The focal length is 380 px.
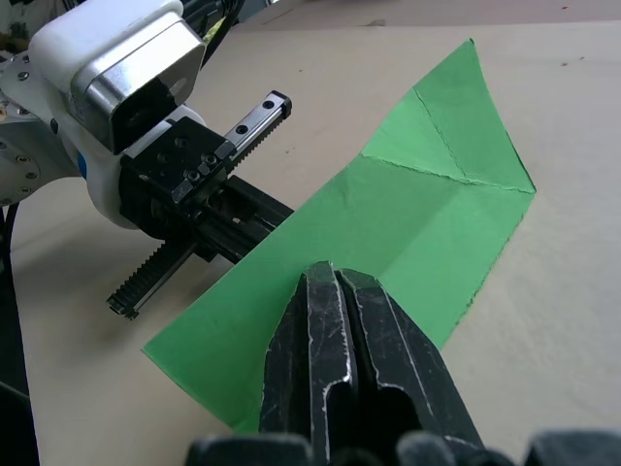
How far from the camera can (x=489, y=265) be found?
13.3cm

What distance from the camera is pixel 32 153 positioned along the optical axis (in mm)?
205

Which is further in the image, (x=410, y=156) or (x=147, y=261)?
(x=147, y=261)

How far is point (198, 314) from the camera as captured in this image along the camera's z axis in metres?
0.106

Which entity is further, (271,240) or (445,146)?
(445,146)

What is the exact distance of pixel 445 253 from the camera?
0.440 feet

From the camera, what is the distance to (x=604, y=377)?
0.104 m

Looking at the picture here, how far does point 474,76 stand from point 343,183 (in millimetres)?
83

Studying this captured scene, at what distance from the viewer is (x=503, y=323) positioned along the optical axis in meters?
0.119

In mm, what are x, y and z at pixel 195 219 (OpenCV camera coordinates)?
(-49, -5, 164)

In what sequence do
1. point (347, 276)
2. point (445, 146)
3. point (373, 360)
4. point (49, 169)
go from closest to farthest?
1. point (373, 360)
2. point (347, 276)
3. point (445, 146)
4. point (49, 169)

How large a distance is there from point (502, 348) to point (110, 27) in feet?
0.497

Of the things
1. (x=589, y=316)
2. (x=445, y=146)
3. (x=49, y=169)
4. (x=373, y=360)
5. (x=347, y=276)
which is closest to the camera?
(x=373, y=360)

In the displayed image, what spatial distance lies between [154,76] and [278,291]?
0.247ft

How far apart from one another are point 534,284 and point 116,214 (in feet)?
0.594

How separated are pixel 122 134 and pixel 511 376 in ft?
0.482

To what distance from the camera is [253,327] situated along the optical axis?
4.14 inches

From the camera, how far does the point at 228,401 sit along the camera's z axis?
0.097 metres

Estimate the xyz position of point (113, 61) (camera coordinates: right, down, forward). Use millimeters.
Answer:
(-57, -49, 109)

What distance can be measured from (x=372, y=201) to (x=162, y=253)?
105 millimetres

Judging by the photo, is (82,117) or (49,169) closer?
(82,117)

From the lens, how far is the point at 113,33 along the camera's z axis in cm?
10.9

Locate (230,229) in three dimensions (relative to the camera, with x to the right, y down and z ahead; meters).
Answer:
(-0.035, -0.001, 0.165)
